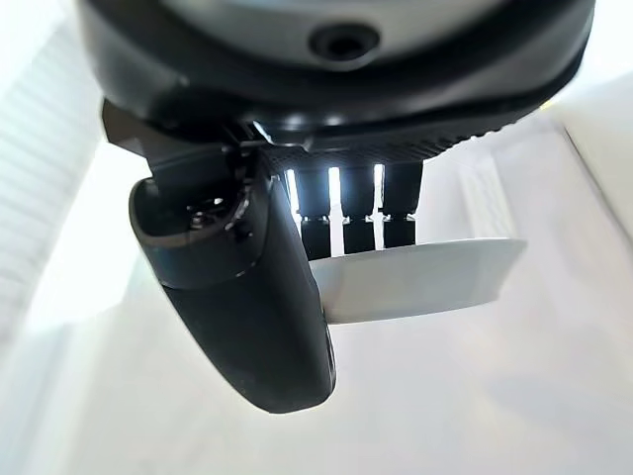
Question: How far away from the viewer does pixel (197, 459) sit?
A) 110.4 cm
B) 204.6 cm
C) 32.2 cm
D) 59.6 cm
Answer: D

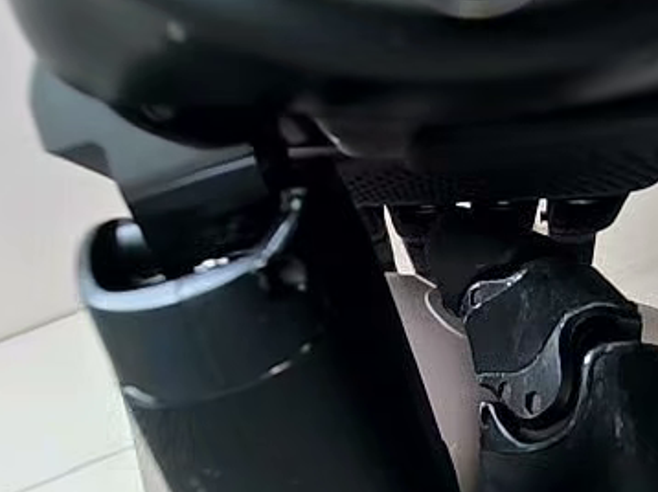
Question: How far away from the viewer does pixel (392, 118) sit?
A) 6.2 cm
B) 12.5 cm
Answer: A

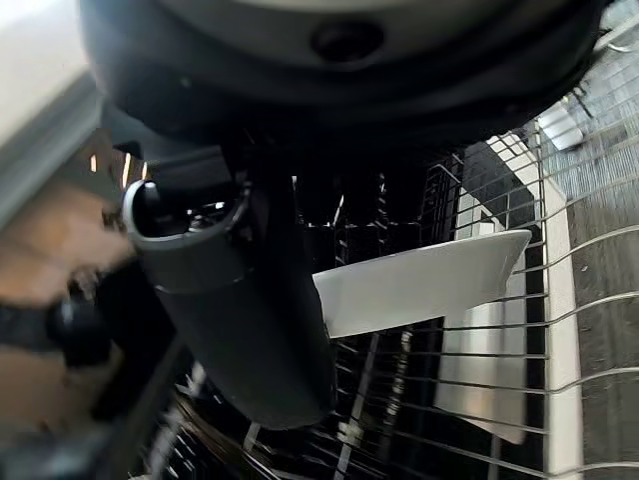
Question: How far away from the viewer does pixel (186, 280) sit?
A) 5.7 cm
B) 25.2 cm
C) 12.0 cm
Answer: A

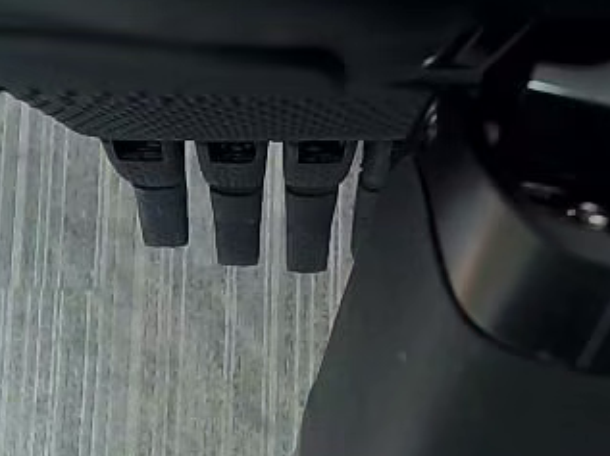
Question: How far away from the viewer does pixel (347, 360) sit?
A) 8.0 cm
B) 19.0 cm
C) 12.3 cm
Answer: A

